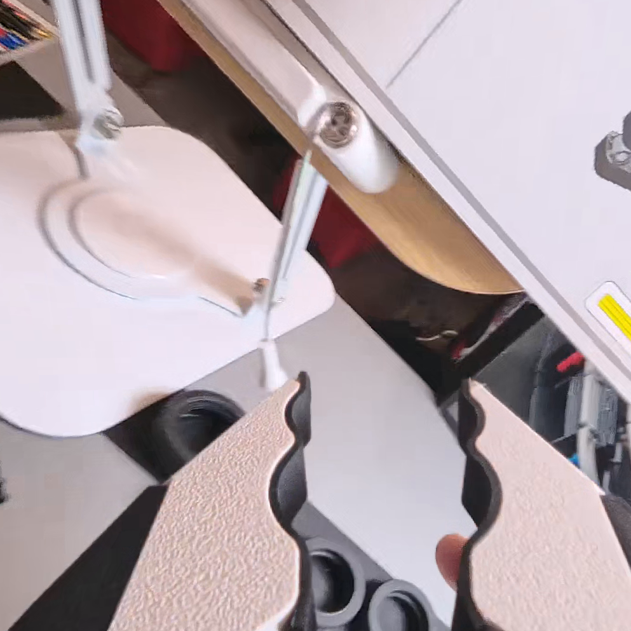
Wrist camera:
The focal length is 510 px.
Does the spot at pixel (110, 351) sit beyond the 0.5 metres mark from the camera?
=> No.
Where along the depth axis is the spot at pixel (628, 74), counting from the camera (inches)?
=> 5
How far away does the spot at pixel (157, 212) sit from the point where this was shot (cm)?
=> 34
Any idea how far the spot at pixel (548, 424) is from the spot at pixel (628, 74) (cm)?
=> 21
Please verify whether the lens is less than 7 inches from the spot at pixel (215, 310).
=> No.
